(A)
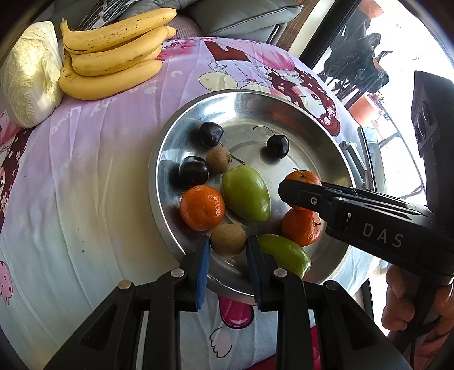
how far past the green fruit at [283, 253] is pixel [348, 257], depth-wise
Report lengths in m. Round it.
0.04

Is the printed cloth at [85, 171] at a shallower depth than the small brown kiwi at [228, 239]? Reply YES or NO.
NO

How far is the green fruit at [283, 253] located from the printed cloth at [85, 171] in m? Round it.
0.21

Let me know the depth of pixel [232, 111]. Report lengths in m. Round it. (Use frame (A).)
0.19

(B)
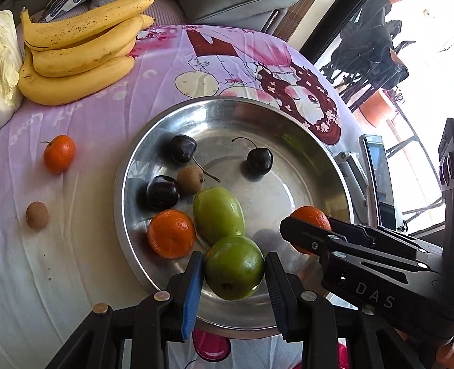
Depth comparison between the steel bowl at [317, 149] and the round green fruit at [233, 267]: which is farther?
steel bowl

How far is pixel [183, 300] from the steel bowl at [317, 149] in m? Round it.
0.22

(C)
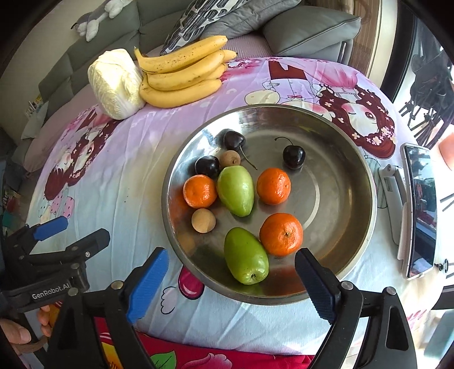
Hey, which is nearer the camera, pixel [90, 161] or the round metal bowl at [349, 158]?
round metal bowl at [349, 158]

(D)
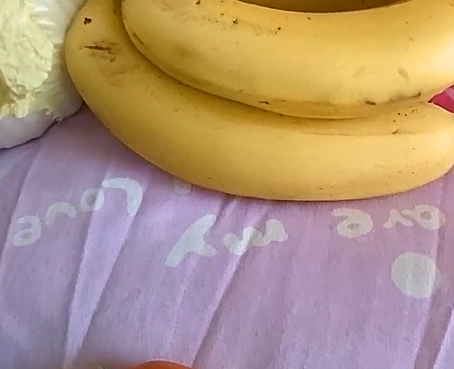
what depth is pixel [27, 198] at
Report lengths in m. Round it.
0.17

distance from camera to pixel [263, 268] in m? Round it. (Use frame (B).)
0.11

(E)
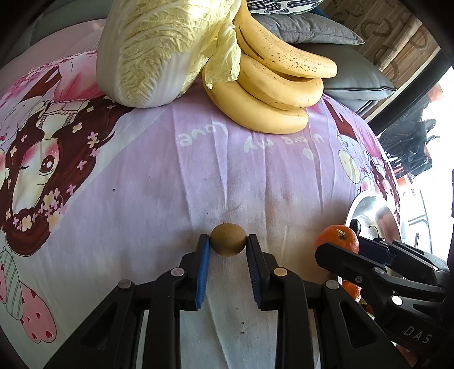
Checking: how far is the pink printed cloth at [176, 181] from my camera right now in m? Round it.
0.14

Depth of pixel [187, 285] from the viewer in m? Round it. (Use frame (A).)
0.07

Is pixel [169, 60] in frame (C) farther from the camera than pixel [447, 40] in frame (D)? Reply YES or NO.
YES

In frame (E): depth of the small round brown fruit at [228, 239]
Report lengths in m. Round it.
0.11

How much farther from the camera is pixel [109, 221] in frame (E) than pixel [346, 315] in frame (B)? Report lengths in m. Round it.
0.05

